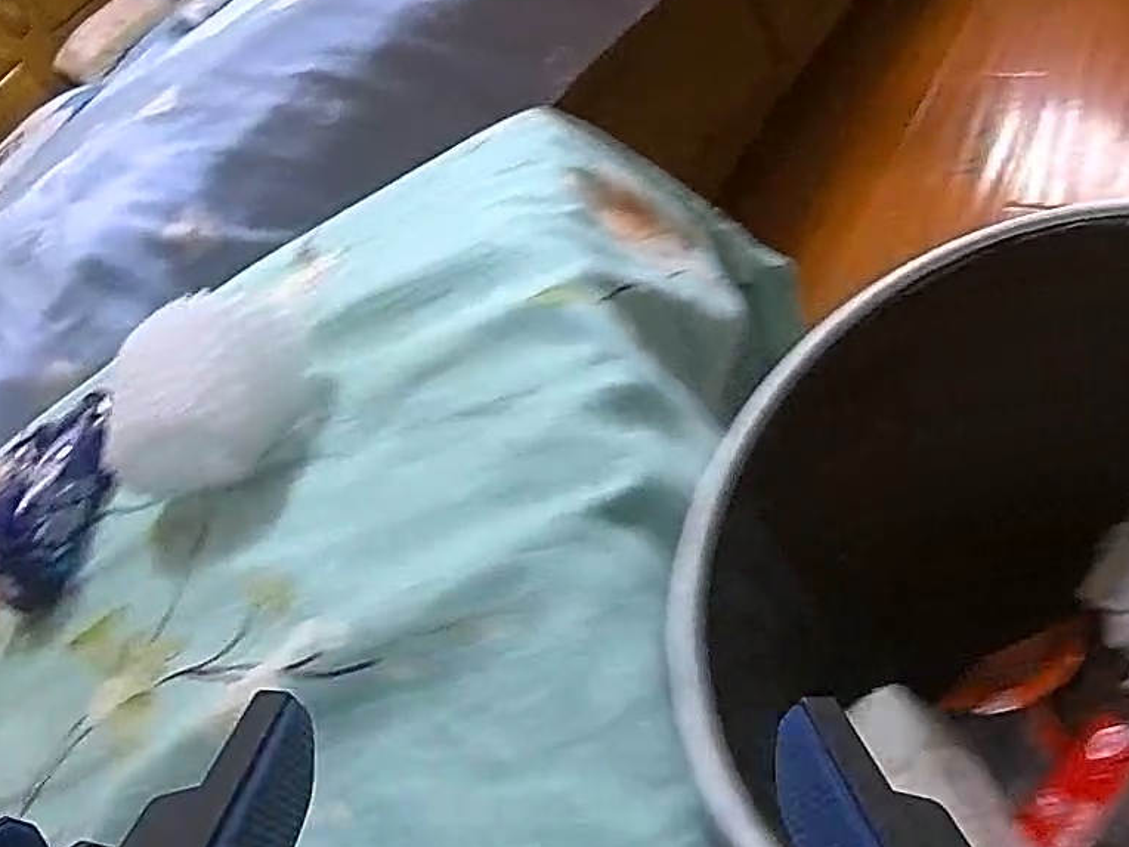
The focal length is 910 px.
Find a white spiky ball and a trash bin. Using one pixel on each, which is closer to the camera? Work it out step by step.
White spiky ball: at (209, 382), depth ≈ 26.7 cm
Trash bin: at (915, 494), depth ≈ 24.2 cm
Depths: 24.2 < 26.7
Answer: trash bin
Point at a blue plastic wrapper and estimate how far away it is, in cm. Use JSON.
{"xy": [45, 488], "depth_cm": 31.5}
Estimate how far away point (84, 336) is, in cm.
56.3
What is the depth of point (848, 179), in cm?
102.1
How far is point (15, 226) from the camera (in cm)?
62.9
